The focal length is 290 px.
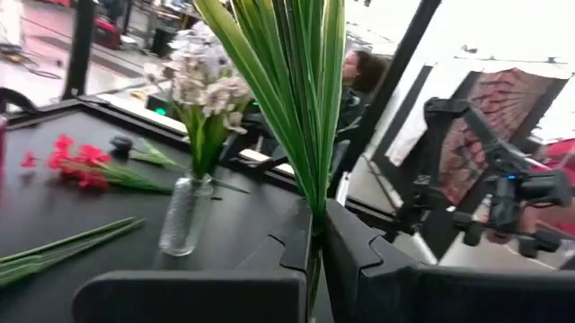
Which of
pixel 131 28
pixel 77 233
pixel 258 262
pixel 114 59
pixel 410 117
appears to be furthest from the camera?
pixel 131 28

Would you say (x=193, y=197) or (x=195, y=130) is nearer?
(x=195, y=130)

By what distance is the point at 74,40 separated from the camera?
2287mm

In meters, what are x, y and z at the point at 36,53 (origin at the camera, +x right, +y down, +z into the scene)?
(-3.044, -1.332, 3.460)

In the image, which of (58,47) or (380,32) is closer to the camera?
(58,47)

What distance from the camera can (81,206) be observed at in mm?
470

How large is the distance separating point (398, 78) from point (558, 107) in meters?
2.230

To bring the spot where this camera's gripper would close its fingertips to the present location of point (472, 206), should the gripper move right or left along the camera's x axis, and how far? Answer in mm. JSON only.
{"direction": "right", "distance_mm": 1472}

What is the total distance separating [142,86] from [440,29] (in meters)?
4.185

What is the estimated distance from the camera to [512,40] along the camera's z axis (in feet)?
11.699

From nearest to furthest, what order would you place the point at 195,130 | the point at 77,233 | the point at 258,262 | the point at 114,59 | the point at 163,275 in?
1. the point at 163,275
2. the point at 258,262
3. the point at 195,130
4. the point at 77,233
5. the point at 114,59

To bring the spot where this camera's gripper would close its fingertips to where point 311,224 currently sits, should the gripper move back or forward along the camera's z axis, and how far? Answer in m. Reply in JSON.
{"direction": "back", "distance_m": 0.028}

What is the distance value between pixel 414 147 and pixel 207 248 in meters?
3.217

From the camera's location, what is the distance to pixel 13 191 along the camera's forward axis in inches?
17.48

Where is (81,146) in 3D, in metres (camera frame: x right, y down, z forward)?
(-0.410, -0.034, 0.567)

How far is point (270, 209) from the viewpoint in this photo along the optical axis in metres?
0.708

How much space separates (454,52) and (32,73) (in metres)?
5.029

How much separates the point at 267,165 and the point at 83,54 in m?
2.396

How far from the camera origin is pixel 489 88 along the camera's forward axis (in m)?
2.662

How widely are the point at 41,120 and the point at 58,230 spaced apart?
37.9cm

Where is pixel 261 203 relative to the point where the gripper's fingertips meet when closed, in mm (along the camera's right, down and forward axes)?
(-78, 77, 607)

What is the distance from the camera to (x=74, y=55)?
2.329 metres

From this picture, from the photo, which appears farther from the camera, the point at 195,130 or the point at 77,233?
the point at 77,233

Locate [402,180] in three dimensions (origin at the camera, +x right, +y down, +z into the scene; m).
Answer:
(1.334, 0.198, 3.410)

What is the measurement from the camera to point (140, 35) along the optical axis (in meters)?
5.368

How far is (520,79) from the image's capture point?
2352 mm

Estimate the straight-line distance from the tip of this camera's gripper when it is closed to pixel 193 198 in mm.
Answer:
349
